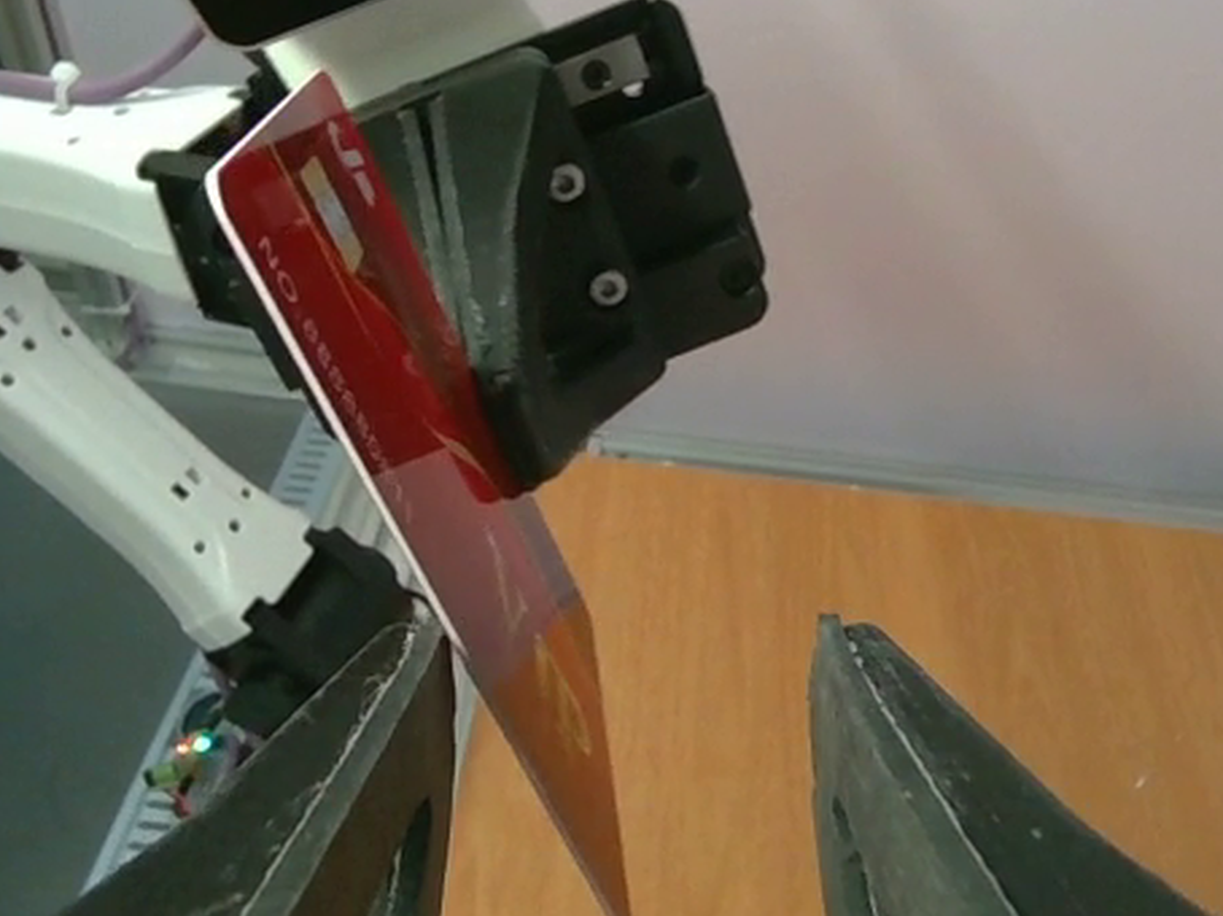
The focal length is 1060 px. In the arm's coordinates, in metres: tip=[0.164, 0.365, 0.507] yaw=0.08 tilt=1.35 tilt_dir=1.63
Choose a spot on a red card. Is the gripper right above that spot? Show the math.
Red card: pixel (300, 198)
Where the gripper would land: (612, 779)
Gap right in the picture ≈ -0.033 m
Gap up in the picture ≈ 0.027 m
Picture right, in the arm's axes = (cos(yaw), sin(yaw)) = (cos(0.08), sin(0.08)) = (0.997, 0.080)
Picture up, in the arm's axes = (-sin(yaw), cos(yaw)) = (-0.080, 0.997)
Move = gap right * picture right + gap up * picture up = -0.033 * (0.997, 0.080) + 0.027 * (-0.080, 0.997) = (-0.035, 0.024) m
New position = tip + move = (0.164, 0.365) + (-0.035, 0.024) = (0.129, 0.389) m
Distance to move = sqrt((-0.035)^2 + 0.024^2) = 0.042 m
Lined up (within 0.02 m)? 0.042 >= 0.02, so no
